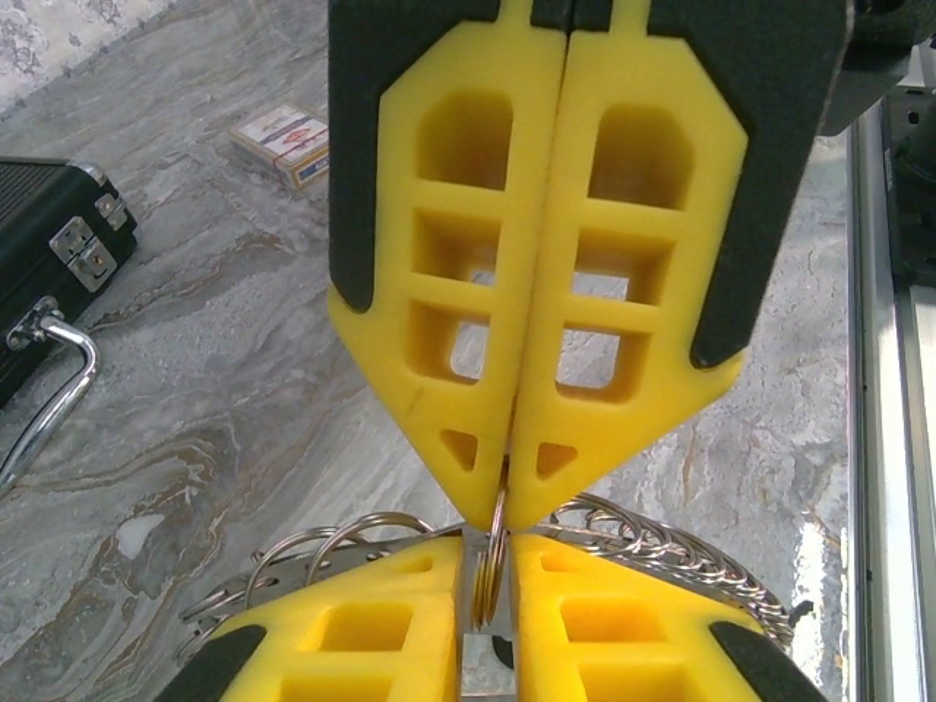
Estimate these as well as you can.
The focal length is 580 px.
**Question:** How far in front of the tool tip does the black case at pixel (66, 223) sit along the approach axis, ignoring sideways offset (cm)?
**Answer:** 25.6 centimetres

**Question:** Robot, how far are your fingertips from the metal handle (cm)?
**Answer:** 32.5 centimetres

**Question:** For the black case at pixel (66, 223), what's the left/right correction for the gripper (cm)?
**Answer:** left: 24.0 centimetres

